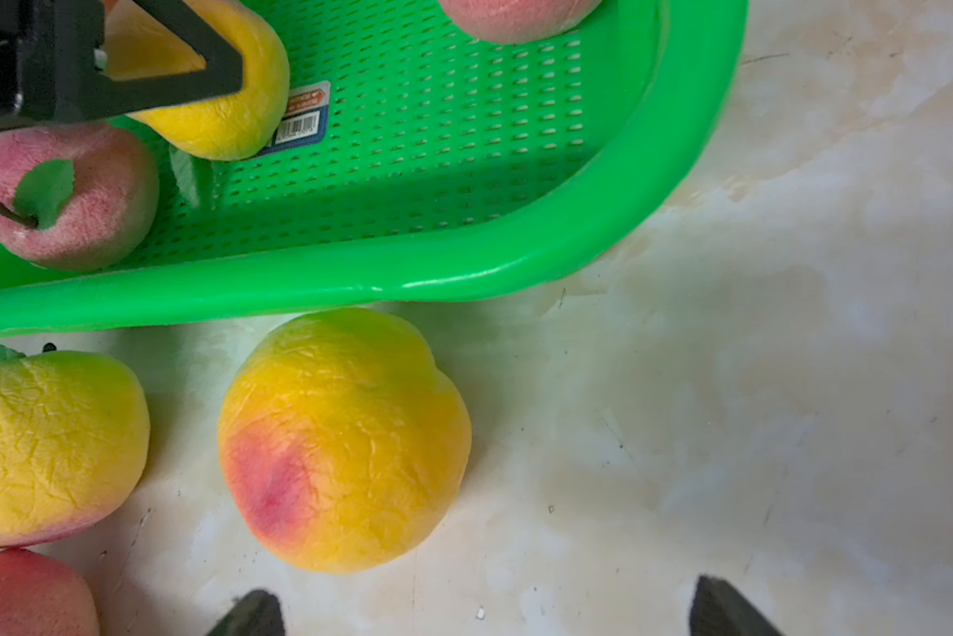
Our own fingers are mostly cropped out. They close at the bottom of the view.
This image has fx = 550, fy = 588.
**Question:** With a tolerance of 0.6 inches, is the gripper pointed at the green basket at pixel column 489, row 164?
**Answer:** Nope

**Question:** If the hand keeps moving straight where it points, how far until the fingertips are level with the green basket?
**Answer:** The along-axis distance from the fingertips to the green basket works out to 7.0 inches.

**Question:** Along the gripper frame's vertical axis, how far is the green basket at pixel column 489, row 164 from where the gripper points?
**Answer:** The TCP, moving up or down in the tool frame to center on the green basket at pixel column 489, row 164, needs to go 1.3 inches up.

